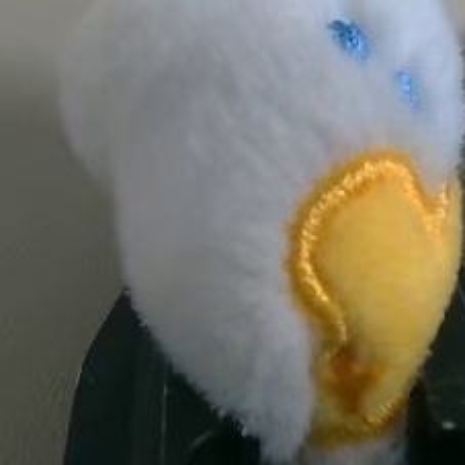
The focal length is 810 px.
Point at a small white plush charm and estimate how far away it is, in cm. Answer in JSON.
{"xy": [265, 103], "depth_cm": 6.1}
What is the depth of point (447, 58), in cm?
7.5
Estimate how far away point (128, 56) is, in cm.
6.7
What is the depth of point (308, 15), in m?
0.06
